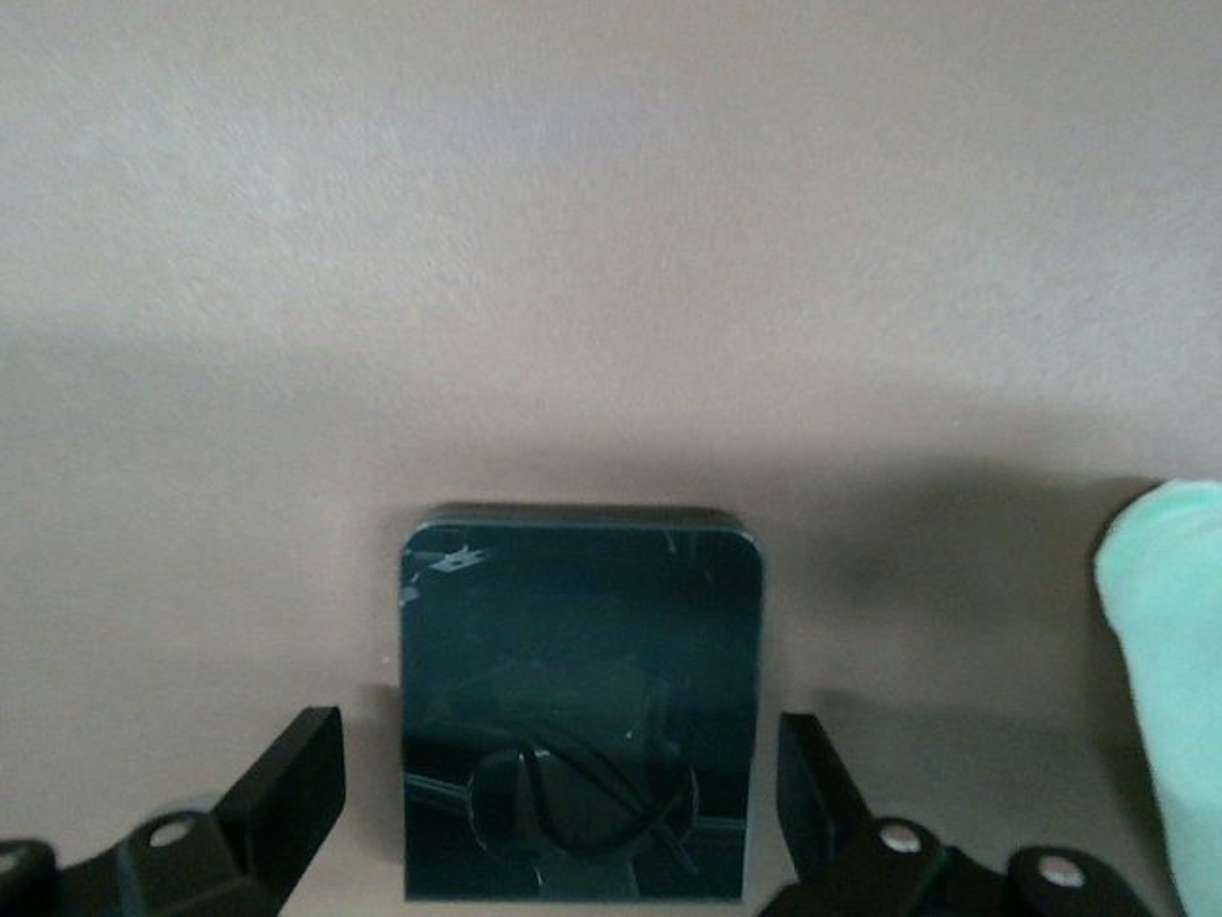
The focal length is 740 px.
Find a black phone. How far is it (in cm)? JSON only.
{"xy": [581, 698], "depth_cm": 14.5}
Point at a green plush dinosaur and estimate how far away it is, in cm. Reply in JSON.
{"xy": [1175, 669], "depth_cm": 13.6}
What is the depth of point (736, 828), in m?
0.149
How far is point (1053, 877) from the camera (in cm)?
9.4
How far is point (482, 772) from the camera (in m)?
0.146
